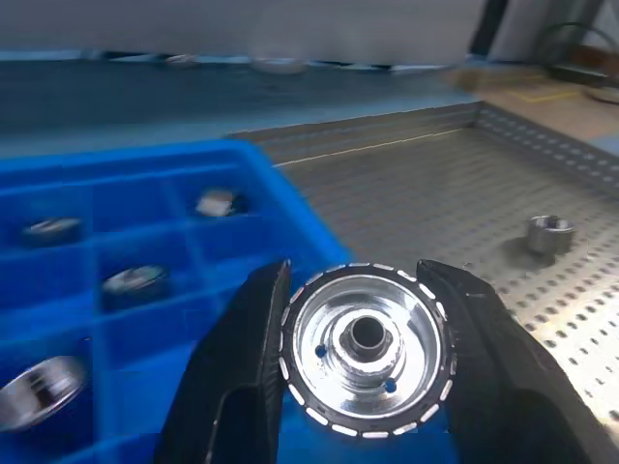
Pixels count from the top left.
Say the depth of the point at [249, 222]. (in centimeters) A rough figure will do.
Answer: 24
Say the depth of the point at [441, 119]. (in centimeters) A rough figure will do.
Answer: 50
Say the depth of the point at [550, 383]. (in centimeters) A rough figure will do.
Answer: 6
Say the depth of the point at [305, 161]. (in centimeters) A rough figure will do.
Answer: 39
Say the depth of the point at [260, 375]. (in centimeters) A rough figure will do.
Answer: 6
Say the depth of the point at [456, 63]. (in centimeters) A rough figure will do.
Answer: 83
